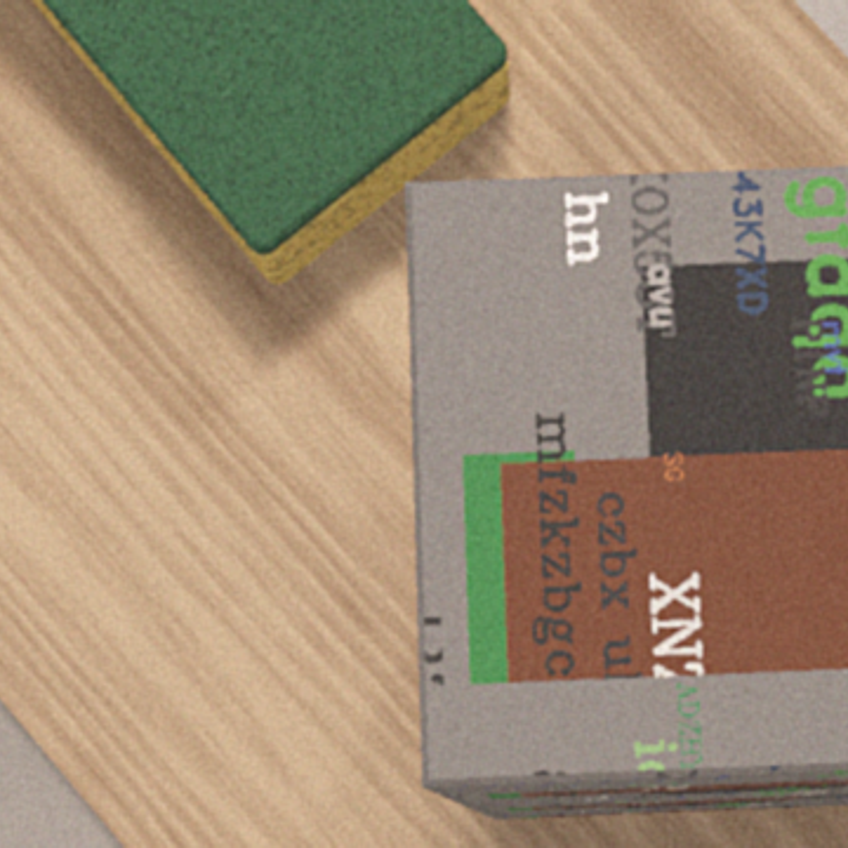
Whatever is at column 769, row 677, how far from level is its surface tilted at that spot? 0°.
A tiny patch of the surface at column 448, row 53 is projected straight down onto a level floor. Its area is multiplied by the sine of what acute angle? 90°.
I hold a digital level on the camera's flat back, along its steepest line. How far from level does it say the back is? 11°.
